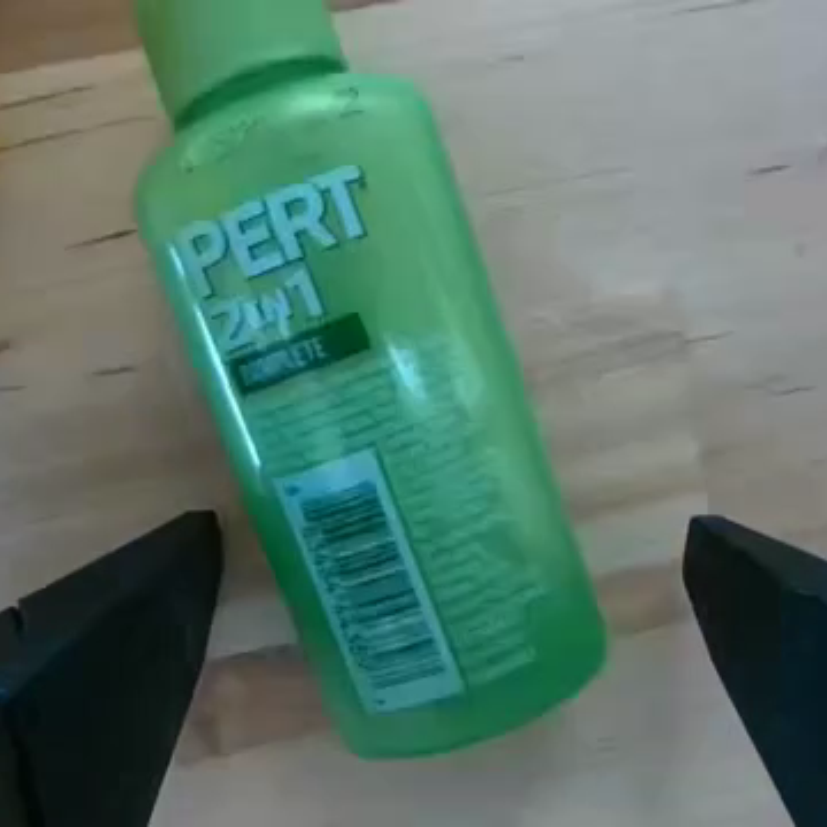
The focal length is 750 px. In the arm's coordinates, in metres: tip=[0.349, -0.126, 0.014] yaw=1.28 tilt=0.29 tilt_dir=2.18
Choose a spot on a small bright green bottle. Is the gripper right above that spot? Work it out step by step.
Small bright green bottle: pixel (373, 437)
Going straight down, the gripper lands at: (449, 549)
Offset right in the picture ~ -0.014 m
Offset up in the picture ~ 0.019 m
Picture right, in the arm's axes = (cos(yaw), sin(yaw)) = (cos(1.28), sin(1.28)) = (0.287, 0.958)
Picture up, in the arm's axes = (-sin(yaw), cos(yaw)) = (-0.958, 0.287)
Move = offset right * picture right + offset up * picture up = -0.014 * (0.287, 0.958) + 0.019 * (-0.958, 0.287) = (-0.022, -0.008) m
Goal = tip + move = (0.349, -0.126) + (-0.022, -0.008) = (0.327, -0.134) m
Length of the move = sqrt((-0.022)**2 + (-0.008)**2) = 0.023 m
Lined up (within 0.02 m)? 0.023 >= 0.02, so no
